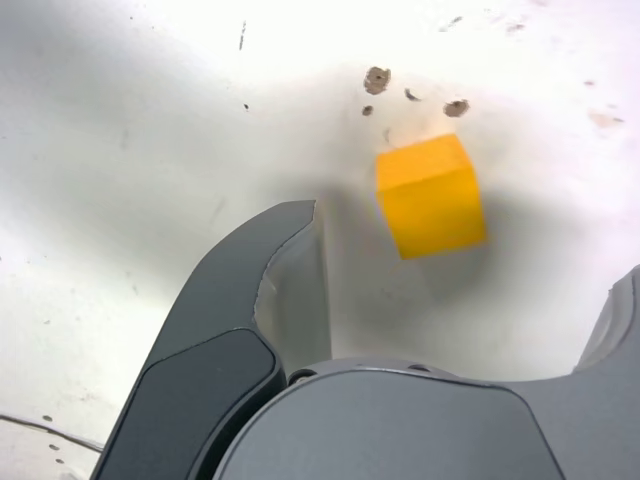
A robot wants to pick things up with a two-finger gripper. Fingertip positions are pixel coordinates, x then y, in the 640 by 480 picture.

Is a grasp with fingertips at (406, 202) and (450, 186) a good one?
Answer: No

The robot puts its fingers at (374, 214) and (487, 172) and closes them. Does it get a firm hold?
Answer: Yes

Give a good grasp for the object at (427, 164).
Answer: [[365, 204], [491, 167]]

